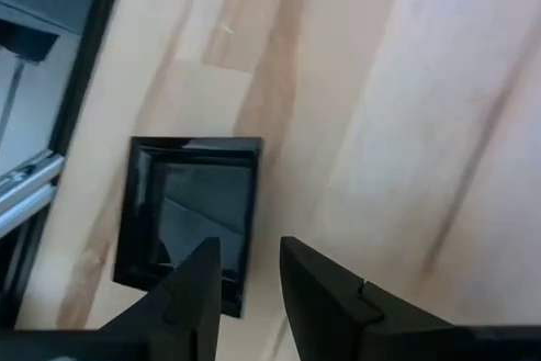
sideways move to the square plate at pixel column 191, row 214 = Left by 1 inch.
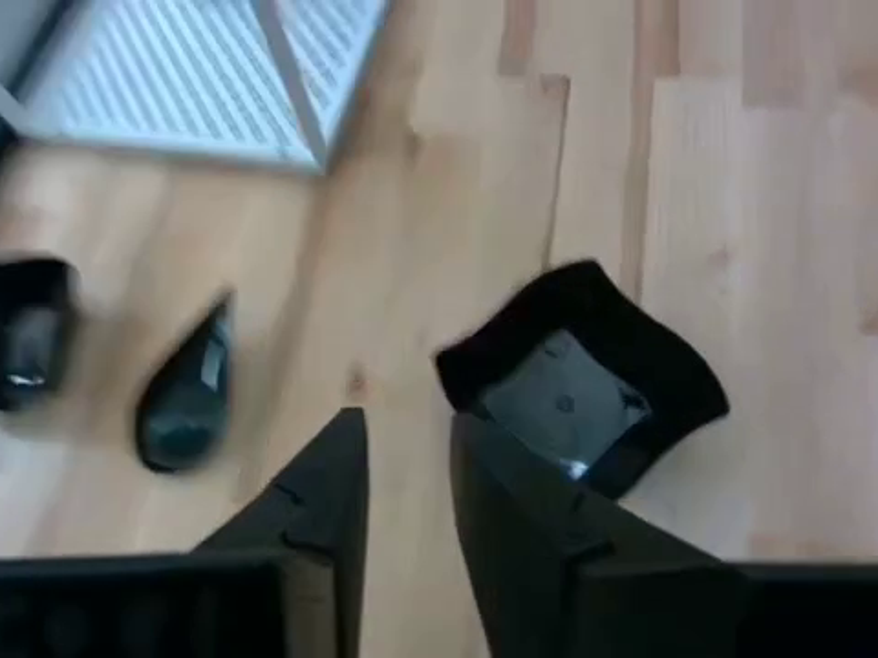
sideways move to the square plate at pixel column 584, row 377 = Right by 4 inches.
